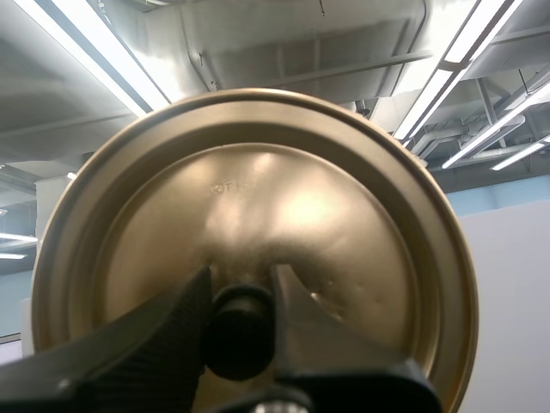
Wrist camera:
please estimate depth for the surface at 103,133
Use feet. Number only.
8.9
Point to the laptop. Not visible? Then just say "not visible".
not visible
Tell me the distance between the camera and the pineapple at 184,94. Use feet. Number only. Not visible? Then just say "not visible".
not visible
Give a pixel on the golden lid, and its distance along the optical axis in feet. Not visible? Then just say "not visible".
344,223, 0.5 feet
